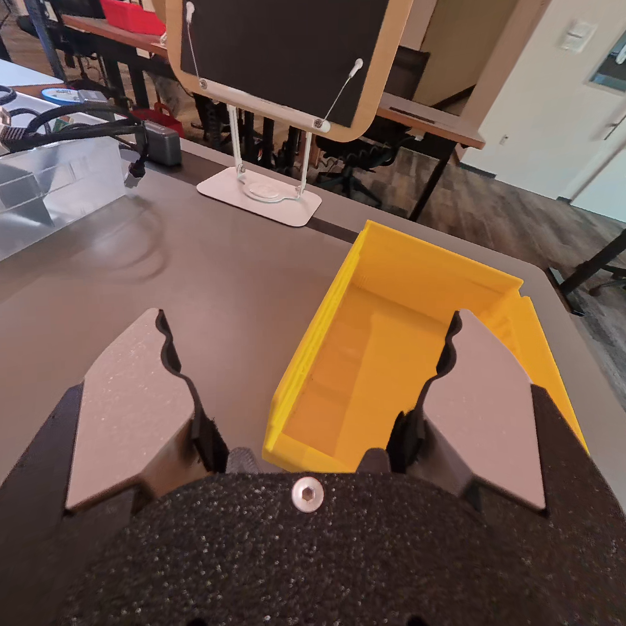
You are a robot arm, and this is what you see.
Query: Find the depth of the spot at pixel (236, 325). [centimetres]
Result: approximately 31.6 centimetres
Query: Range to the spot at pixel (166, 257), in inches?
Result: approximately 14.5 inches
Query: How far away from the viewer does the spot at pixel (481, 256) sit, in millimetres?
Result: approximately 582 millimetres
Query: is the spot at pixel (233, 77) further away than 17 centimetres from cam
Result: yes
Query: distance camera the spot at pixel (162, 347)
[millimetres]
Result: approximately 90 millimetres
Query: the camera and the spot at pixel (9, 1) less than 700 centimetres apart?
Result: yes
